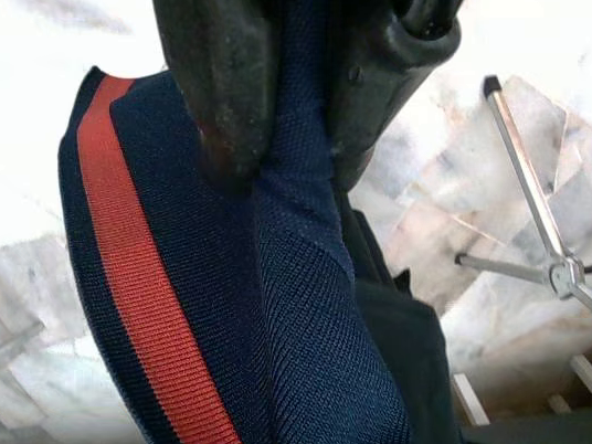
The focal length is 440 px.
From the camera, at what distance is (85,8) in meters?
0.650

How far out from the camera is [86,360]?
1136 mm

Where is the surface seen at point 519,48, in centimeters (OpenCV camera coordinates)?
(40.3, -31.4, 80.0)

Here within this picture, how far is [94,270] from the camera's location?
3.80 inches

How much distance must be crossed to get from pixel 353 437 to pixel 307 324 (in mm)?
20

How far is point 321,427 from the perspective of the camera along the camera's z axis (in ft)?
0.238

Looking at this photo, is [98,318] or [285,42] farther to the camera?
[98,318]

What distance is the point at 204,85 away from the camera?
0.061 meters

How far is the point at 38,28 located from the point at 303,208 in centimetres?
76.1

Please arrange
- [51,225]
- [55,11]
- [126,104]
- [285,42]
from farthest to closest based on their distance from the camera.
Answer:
[51,225], [55,11], [126,104], [285,42]

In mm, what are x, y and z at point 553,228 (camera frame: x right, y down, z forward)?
(439, 11, 760)

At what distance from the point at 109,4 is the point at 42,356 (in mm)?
894

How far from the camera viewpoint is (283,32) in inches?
2.39

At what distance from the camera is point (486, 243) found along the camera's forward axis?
109.3cm

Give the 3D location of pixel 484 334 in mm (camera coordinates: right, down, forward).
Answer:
(565, 337, 1336)

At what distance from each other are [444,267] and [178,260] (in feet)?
3.633

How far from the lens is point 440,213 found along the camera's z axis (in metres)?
1.008

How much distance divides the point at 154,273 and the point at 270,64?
5.5 cm

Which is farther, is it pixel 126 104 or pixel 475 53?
pixel 475 53

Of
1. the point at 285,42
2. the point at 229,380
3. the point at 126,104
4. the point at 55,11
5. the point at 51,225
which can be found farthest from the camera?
the point at 51,225

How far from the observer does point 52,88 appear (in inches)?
28.08

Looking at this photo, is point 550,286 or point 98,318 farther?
point 550,286

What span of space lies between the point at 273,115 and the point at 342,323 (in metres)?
0.037
